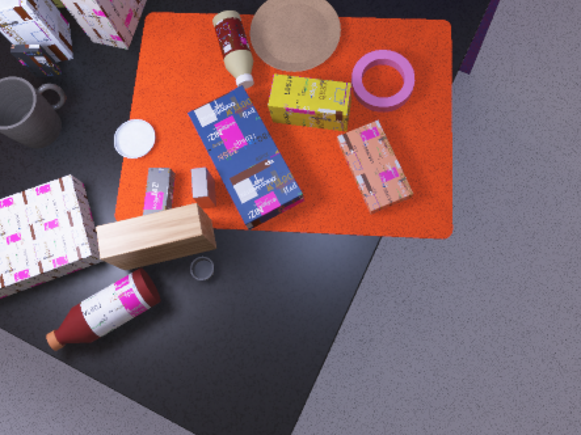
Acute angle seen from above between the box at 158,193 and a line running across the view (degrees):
87
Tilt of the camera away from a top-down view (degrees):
14
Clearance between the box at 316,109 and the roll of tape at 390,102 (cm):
1.0
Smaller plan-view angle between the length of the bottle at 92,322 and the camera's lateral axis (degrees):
30
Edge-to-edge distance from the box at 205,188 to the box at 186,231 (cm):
2.0
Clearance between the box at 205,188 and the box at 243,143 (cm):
1.3
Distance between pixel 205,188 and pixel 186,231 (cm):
9.0
